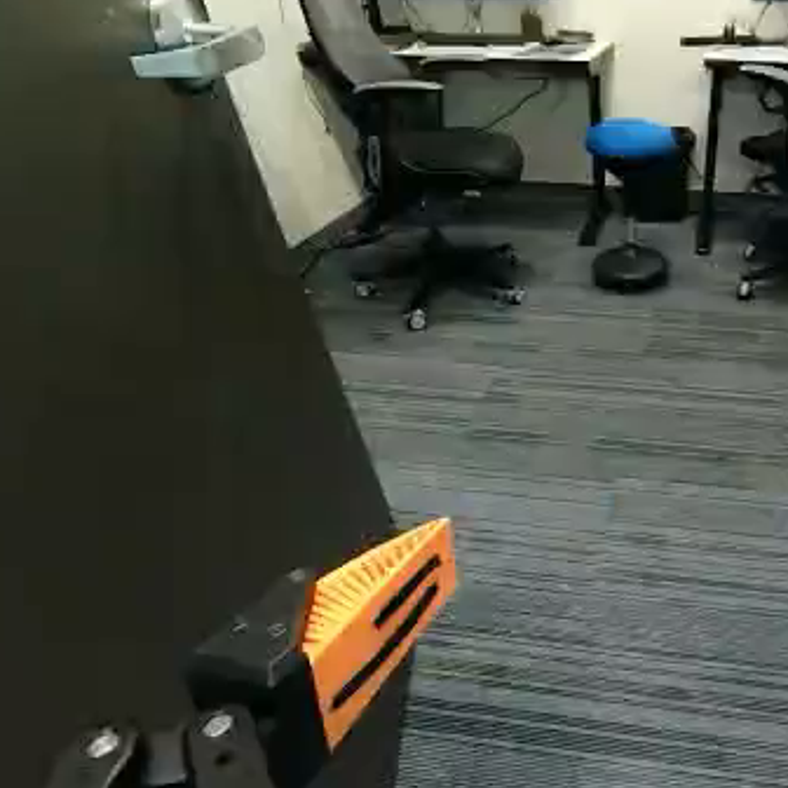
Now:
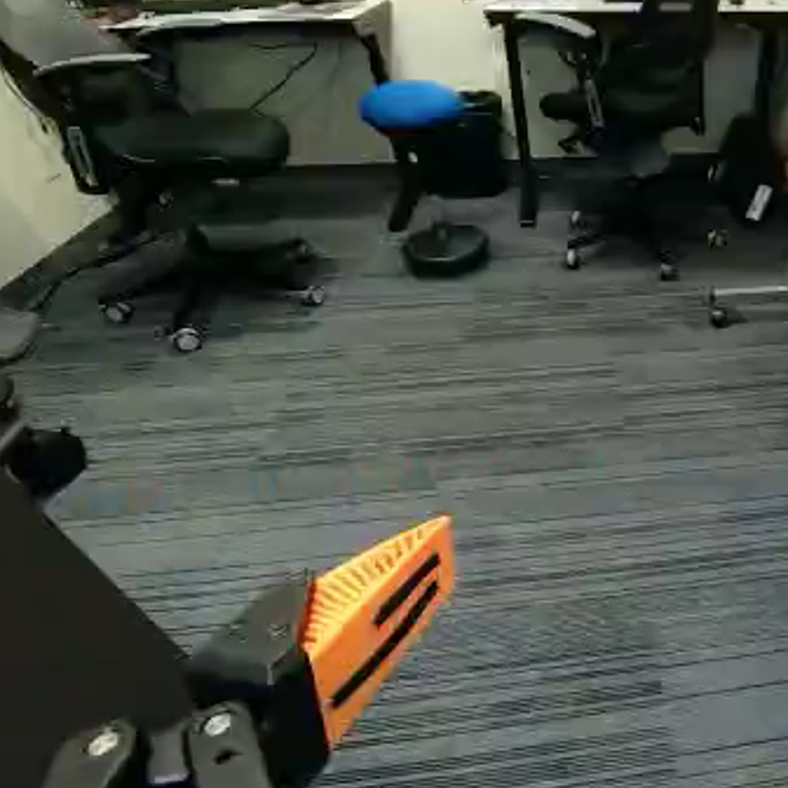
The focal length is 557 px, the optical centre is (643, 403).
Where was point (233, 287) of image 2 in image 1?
[451, 279]
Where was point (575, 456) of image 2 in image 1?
[740, 476]
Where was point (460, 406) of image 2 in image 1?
[637, 413]
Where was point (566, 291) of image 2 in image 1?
[738, 320]
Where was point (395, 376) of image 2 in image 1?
[581, 376]
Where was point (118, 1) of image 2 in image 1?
[396, 30]
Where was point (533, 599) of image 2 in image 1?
[696, 600]
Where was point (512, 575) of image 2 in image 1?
[675, 574]
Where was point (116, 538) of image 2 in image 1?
hidden
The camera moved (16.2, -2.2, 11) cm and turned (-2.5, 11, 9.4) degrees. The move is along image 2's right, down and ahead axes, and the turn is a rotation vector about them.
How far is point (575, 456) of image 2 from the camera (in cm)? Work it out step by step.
Match in image 1: (740, 476)
Lens distortion: small
Without the rotation = (740, 476) rotated by (2.5, -11, -9.4) degrees = (641, 443)
Disparity in x = 641 − 575 = 66 px
Pixels from centre = 641 − 643 = -2 px
Depth = (focal length × move right − pixels from centre × move ahead) / disparity = (557 × 16.2 − (-2) × 11) / 66 = (9023.4 − (-22)) / 66 = 9045.4 / 66 = 137.1 cm
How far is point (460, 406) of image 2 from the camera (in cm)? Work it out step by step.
Match in image 1: (637, 413)
Lens distortion: small
Without the rotation = (637, 413) rotated by (2.5, -11, -9.4) degrees = (529, 398)
Disparity in x = 529 − 460 = 69 px
Pixels from centre = 529 − 643 = -114 px
Depth = (focal length × move right − pixels from centre × move ahead) / disparity = (557 × 16.2 − (-114) × 11) / 69 = (9023.4 − (-1254)) / 69 = 10277.4 / 69 = 148.9 cm
